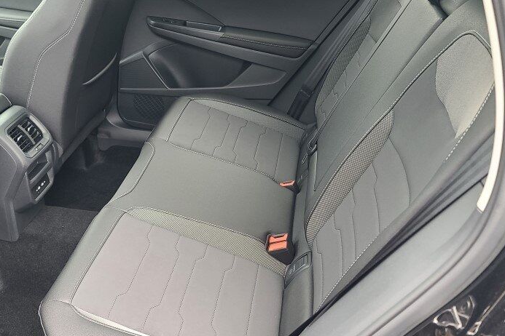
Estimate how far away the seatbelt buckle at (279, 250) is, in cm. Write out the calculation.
Opposite edges: (285, 232), (285, 265)
Physical size ~ 7.3 cm
Size in the image = 265 - 232 = 33 px
Focal length ~ 540 px
Depth = focal length * physical size / size in the image = 540 * 7.3 / 33 = 119.5 cm
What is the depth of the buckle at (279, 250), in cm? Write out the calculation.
Opposite edges: (285, 232), (285, 264)
Physical size ~ 7.3 cm
Size in the image = 264 - 232 = 32 px
Depth = focal length * physical size / size in the image = 540 * 7.3 / 32 = 123.2 cm
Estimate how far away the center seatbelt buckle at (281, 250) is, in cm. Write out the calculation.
Opposite edges: (285, 232), (285, 264)
Physical size ~ 7.3 cm
Size in the image = 264 - 232 = 32 px
Depth = focal length * physical size / size in the image = 540 * 7.3 / 32 = 123.2 cm
